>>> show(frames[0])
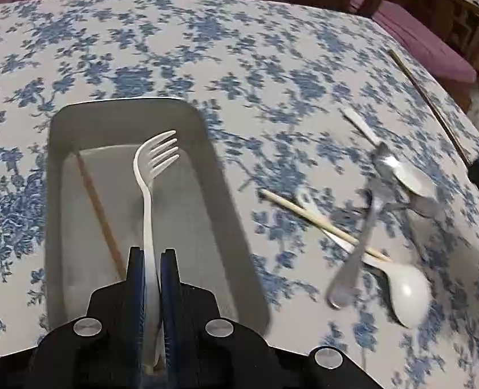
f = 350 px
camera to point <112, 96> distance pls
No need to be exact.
35cm.
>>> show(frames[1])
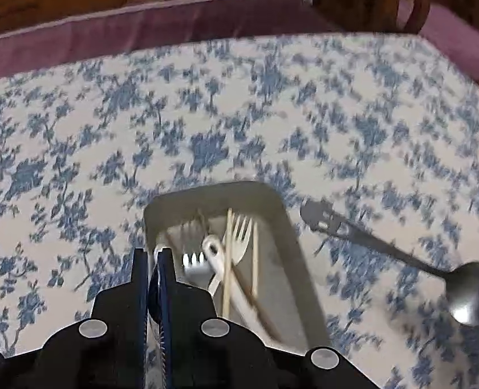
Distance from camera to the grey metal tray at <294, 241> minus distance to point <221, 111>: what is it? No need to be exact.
-17cm.
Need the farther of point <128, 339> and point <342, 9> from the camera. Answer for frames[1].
Point <342, 9>.
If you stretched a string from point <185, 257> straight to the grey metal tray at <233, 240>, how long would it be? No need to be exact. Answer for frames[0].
4cm.
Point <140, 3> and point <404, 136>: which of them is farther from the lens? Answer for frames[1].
Point <140, 3>.
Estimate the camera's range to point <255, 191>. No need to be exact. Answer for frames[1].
33cm.
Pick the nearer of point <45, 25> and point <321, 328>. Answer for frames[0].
Point <321, 328>.
